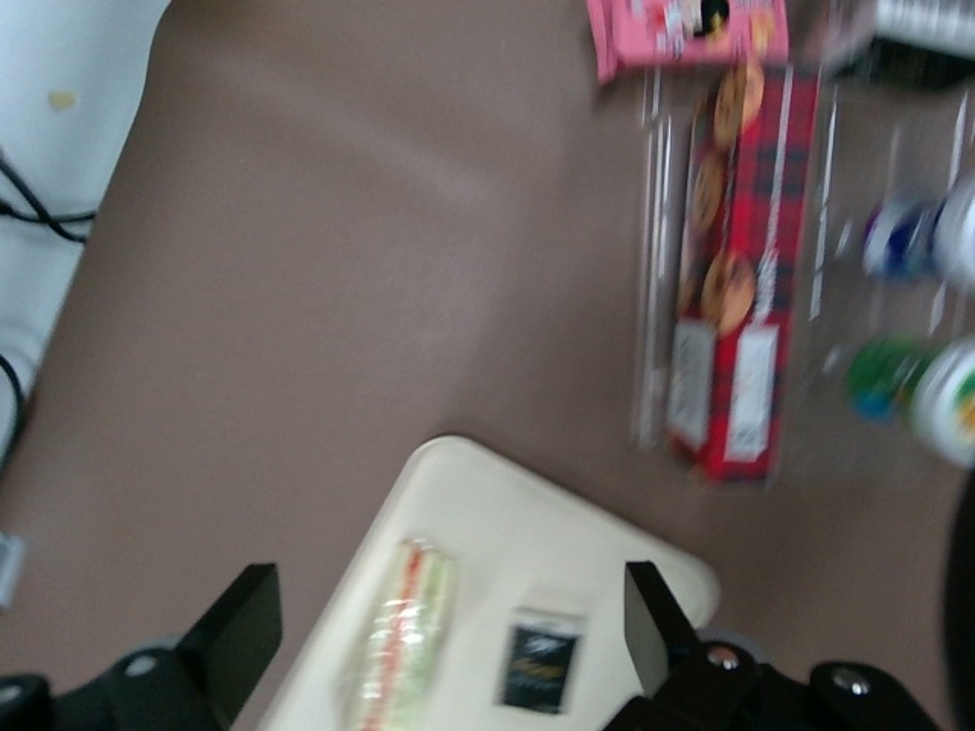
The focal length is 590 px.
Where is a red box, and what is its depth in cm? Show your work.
Pixel: (756, 122)
Edges: (714, 479), (761, 69)
Size in pixels = sqrt((761 - 714)**2 + (479 - 69)**2) = 413 px
Real size ~ 22.4 cm
Distance = focal length * real size / size in pixels = 590 * 22.4 / 413 = 32.0 cm
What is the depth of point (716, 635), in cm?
46.9
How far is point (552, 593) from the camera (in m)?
0.468
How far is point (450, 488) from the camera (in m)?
0.460
